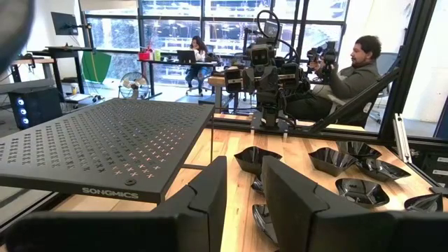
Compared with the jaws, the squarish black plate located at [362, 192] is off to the right.
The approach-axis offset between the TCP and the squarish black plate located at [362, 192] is 27.2 centimeters.
